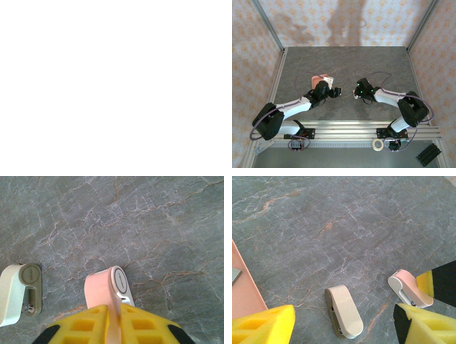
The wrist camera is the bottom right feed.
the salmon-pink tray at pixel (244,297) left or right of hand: left
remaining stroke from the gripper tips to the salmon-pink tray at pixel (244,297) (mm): 58
